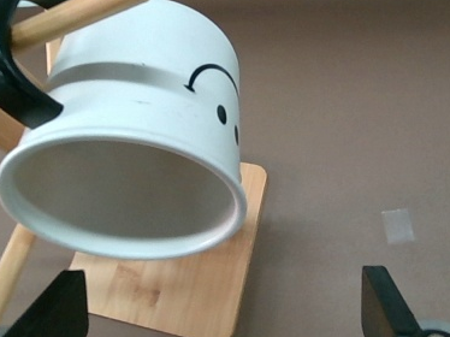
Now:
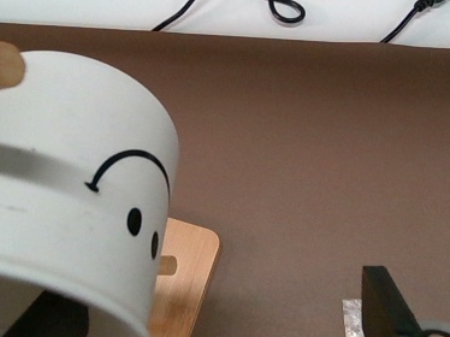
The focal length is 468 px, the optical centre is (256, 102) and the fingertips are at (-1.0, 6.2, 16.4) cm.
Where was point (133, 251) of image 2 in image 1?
[225, 134]
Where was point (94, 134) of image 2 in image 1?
[182, 52]
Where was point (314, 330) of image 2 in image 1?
[359, 239]
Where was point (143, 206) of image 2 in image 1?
[225, 104]
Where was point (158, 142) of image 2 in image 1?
[226, 61]
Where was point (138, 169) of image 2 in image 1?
[217, 78]
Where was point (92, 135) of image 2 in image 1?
[181, 53]
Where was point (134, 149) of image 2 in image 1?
[212, 64]
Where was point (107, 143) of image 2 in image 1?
[193, 59]
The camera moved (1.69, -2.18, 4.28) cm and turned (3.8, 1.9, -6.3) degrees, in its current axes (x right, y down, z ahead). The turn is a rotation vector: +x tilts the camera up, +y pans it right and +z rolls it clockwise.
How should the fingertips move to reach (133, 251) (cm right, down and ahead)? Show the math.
Match in image 1: (225, 134)
Lens distortion: small
Without the rotation = (225, 134) rotated by (-3.8, -1.9, 6.3) degrees = (204, 161)
Disparity in y = 161 - 251 = -90 px
Pixels from centre = 161 - 102 = 59 px
Depth = (focal length * move down - pixels from centre * move ahead) / disparity = (468 * (-2.18) - 59 * 4.28) / (-90) = (-1020.24 - 252.52) / (-90) = -1272.76 / (-90) = 14.1 cm
Right of the camera = (x - centre x) * depth / focal length = (133 - 256) * 14.1 / 468 = -3.7 cm
Down from the camera = (y - centre y) * depth / focal length = (251 - 102) * 14.1 / 468 = 4.5 cm
Offset = (right, down, depth) - fingertips = (-3.7, 4.5, 14.1) - (-1.0, 6.2, 16.4) = (-2.7, -1.7, -2.3) cm
Would the fingertips close on that exact spot? no
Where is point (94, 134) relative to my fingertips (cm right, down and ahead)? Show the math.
Match in image 1: (182, 52)
Lens distortion: small
Without the rotation = (182, 52) rotated by (-3.8, -1.9, 6.3) degrees = (171, 74)
Disparity in x = 171 - 94 = 77 px
Pixels from centre = 171 - 256 = -85 px
Depth = (focal length * move right - pixels from centre * move ahead) / disparity = (468 * 1.69 - (-85) * 4.28) / 77 = (790.92 - (-363.8)) / 77 = 1154.72 / 77 = 15.0 cm
Right of the camera = (x - centre x) * depth / focal length = (94 - 256) * 15.0 / 468 = -5.2 cm
Down from the camera = (y - centre y) * depth / focal length = (134 - 102) * 15.0 / 468 = 1.0 cm
Offset = (right, down, depth) - fingertips = (-5.2, 1.0, 15.0) - (-1.0, 6.2, 16.4) = (-4.2, -5.2, -1.4) cm
Would the fingertips close on that exact spot? no
